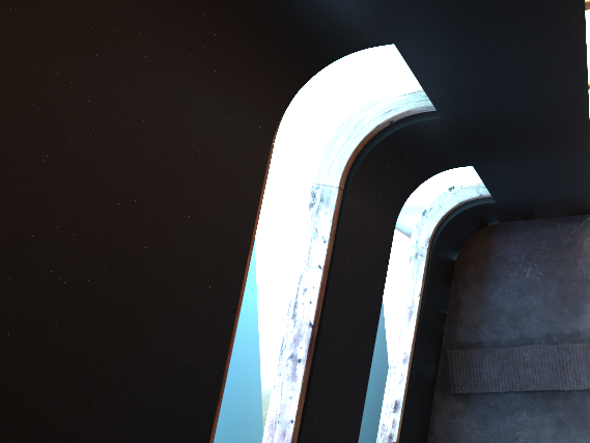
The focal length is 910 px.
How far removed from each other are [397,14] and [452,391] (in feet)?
22.8

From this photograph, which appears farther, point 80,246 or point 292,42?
point 292,42

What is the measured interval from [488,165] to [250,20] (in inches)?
156

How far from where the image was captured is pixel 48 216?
2.79 metres

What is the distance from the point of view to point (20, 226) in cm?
266

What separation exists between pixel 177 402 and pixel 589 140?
3.90 m

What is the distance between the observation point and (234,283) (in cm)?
432

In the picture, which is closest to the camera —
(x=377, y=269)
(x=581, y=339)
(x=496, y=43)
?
(x=496, y=43)

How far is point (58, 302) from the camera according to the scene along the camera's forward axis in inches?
116

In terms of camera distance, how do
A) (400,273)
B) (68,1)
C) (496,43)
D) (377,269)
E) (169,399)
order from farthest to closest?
1. (400,273)
2. (377,269)
3. (496,43)
4. (169,399)
5. (68,1)

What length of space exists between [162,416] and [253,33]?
160 cm

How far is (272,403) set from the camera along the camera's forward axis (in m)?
5.72

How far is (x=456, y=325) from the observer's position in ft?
34.0

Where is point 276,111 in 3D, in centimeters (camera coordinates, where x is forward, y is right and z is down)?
(439, -9, -53)

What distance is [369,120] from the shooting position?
577cm

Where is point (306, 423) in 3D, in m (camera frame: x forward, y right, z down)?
(5.81, 0.06, 1.21)

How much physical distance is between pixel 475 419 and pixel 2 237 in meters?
8.31

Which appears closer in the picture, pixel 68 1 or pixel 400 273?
pixel 68 1

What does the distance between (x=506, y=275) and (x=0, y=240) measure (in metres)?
8.31

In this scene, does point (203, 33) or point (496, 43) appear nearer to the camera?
point (203, 33)

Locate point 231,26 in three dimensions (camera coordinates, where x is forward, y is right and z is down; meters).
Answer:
(3.58, -0.25, -0.78)

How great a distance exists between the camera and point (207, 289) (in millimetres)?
4038

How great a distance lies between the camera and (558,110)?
5.71 m
